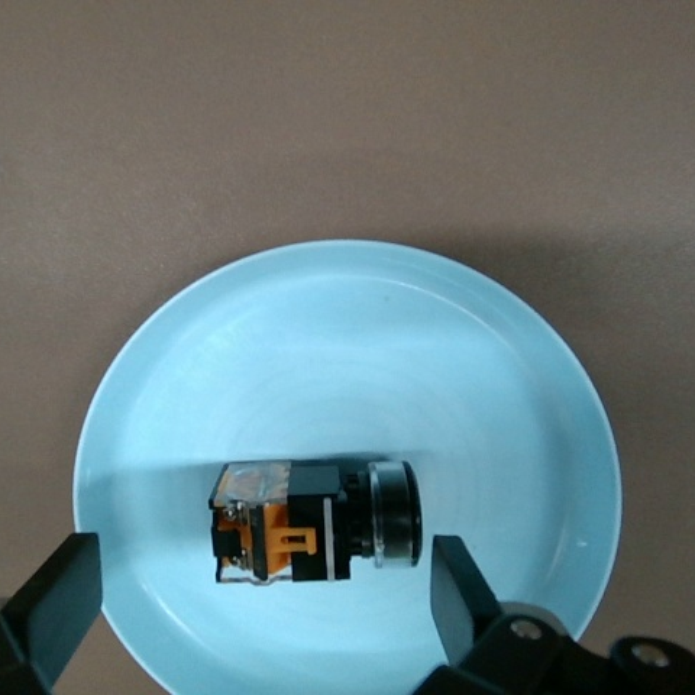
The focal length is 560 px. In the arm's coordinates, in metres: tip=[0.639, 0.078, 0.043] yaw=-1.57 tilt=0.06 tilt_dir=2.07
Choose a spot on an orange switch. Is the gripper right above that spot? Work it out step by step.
Orange switch: at (314, 523)
Where the gripper would land: (270, 547)
Offset right in the image ≈ 0.014 m
Offset up in the image ≈ 0.008 m
Image right, in the arm's axes = (cos(yaw), sin(yaw)) = (cos(-1.57), sin(-1.57)) = (0.001, -1.000)
Image up, in the arm's axes = (-sin(yaw), cos(yaw)) = (1.000, 0.001)
Move = offset right · image right + offset up · image up = 0.014 · (0.001, -1.000) + 0.008 · (1.000, 0.001) = (0.008, -0.014) m
New position = tip + move = (0.639, 0.078) + (0.008, -0.014) = (0.647, 0.064) m
Distance to move = √(0.008² + (-0.014)²) = 0.016 m
Lined up (within 0.02 m)? 0.016 < 0.02, so yes
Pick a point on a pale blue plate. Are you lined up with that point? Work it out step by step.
Pale blue plate: at (340, 349)
Where the gripper would land: (270, 547)
Offset right in the image ≈ 0.023 m
Offset up in the image ≈ 0.059 m
Image right, in the arm's axes = (cos(yaw), sin(yaw)) = (cos(-1.57), sin(-1.57)) = (0.001, -1.000)
Image up, in the arm's axes = (-sin(yaw), cos(yaw)) = (1.000, 0.001)
Move = offset right · image right + offset up · image up = 0.023 · (0.001, -1.000) + 0.059 · (1.000, 0.001) = (0.059, -0.023) m
New position = tip + move = (0.639, 0.078) + (0.059, -0.023) = (0.698, 0.055) m
Distance to move = √(0.059² + (-0.023)²) = 0.063 m
Lined up (within 0.02 m)? 0.063 ≥ 0.02, so no
